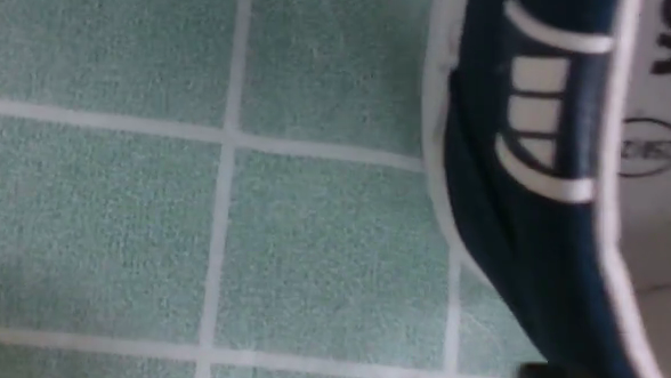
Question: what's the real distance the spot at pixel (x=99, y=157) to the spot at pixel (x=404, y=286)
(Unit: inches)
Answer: Around 2.5 inches.

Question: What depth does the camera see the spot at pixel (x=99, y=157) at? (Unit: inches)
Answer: It's about 7.4 inches away.

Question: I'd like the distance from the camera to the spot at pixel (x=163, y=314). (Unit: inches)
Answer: It's 7.3 inches away.

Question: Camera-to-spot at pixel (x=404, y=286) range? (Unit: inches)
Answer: About 7.8 inches from the camera.

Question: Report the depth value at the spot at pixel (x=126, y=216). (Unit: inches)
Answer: I'd say 7.4 inches.

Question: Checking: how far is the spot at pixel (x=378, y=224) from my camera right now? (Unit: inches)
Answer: About 7.9 inches from the camera.

